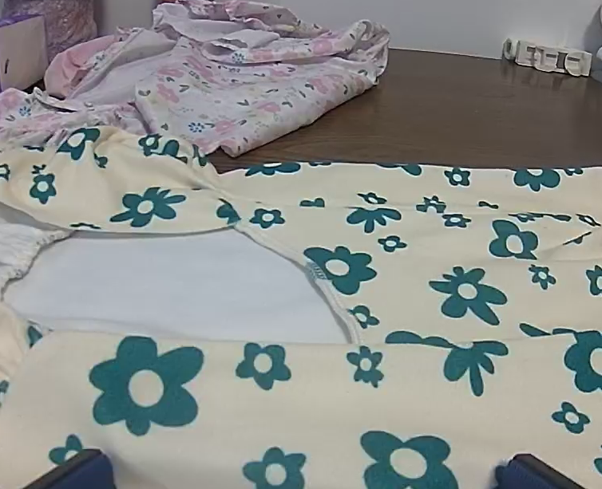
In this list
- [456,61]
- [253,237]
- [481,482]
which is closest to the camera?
[481,482]

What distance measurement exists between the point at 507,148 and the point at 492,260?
0.175 m

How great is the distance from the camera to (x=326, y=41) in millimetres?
465

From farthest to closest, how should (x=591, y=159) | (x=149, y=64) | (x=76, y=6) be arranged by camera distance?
(x=76, y=6) → (x=149, y=64) → (x=591, y=159)

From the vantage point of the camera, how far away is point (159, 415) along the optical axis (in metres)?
0.151

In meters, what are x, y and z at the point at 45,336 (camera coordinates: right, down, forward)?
(-0.073, 0.024, 0.156)

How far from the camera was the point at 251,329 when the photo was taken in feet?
0.669

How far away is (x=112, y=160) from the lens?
285mm

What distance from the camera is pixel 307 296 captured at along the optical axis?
0.222 metres

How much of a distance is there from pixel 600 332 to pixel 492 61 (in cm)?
54.2

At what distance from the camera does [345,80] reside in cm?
44.4

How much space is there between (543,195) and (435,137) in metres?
0.104

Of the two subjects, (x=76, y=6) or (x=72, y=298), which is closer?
(x=72, y=298)

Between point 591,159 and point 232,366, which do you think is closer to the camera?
point 232,366

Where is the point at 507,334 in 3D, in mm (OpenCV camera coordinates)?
(76, 32, 206)

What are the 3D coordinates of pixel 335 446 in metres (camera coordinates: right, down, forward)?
(0.009, 0.052, 0.146)

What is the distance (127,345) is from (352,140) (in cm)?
25.2

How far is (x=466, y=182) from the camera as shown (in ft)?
1.044

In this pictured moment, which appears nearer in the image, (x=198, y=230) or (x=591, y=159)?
(x=198, y=230)

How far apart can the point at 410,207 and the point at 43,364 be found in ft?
0.610

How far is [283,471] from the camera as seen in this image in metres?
0.139

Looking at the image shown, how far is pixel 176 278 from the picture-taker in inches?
9.08

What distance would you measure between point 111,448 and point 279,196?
16.4 centimetres
